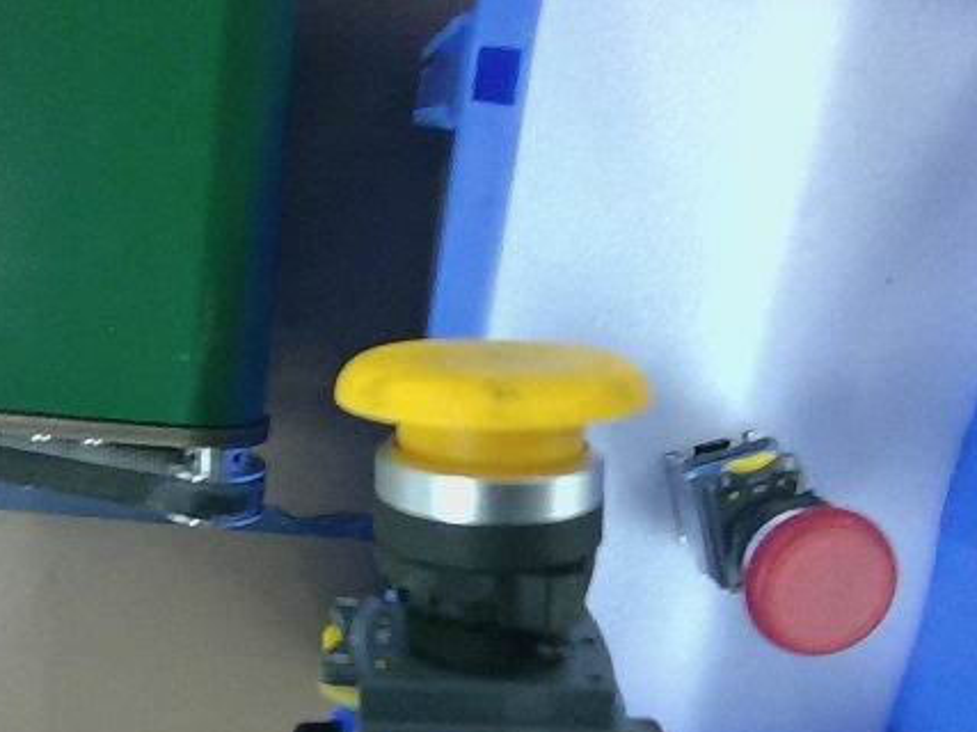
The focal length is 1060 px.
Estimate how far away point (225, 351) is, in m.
0.28
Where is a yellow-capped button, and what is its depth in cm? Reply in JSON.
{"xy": [474, 406], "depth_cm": 13.4}
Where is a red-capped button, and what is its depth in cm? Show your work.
Position in the image: (820, 577)
Edge pixels: (751, 616), (888, 547)
Size in the image = √((888 − 751)² + (616 − 547)²) = 153 px
Real size ≈ 3.7 cm
Depth = focal length × real size ÷ size in the image = 1060 × 3.7 ÷ 153 = 25.6 cm
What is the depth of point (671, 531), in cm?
33.5
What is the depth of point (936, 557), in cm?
34.0
